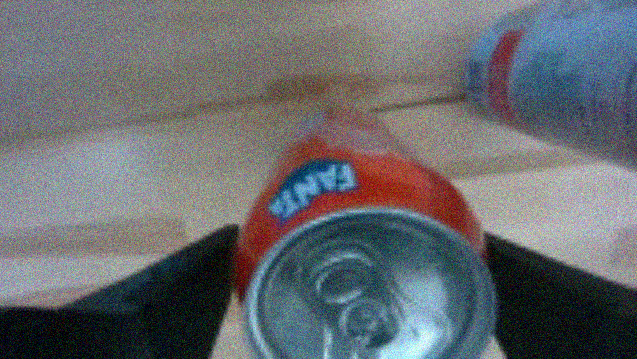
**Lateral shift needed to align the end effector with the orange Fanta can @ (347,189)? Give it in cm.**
0.4 cm to the left.

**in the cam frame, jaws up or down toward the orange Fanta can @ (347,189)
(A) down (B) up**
(B)

